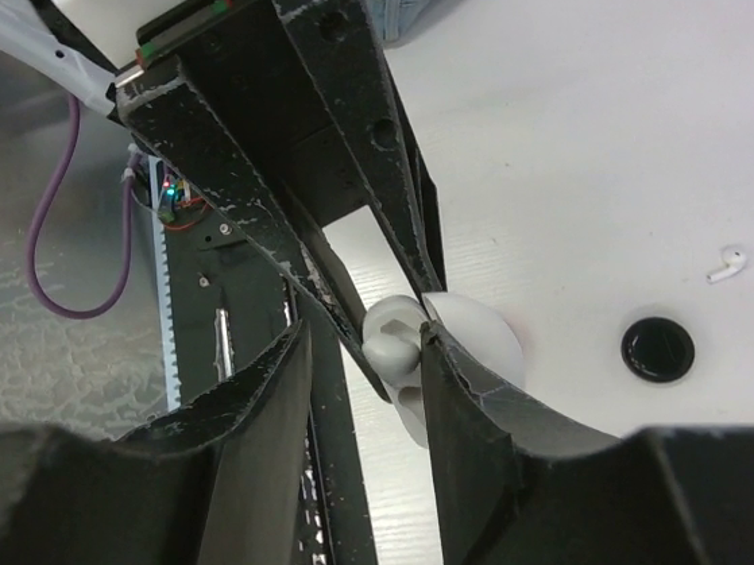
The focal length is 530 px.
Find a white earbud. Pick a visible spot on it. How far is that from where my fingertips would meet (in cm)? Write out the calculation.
Where the fingertips would meet: at (365, 332), depth ~ 14.9 cm
White earbud: at (733, 256), depth ~ 39.5 cm
Forward = object depth - fingertip depth = 39.5 - 14.9 = 24.6 cm
Right of the fingertips ~ 27.6 cm
Down from the fingertips ~ -2.9 cm
Straight-line distance = sqrt(forward**2 + right**2 + down**2) = sqrt(24.6**2 + 27.6**2 + (-2.9)**2) = 37.1 cm
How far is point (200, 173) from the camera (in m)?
0.147
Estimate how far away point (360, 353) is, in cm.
16.9
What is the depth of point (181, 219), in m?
0.508
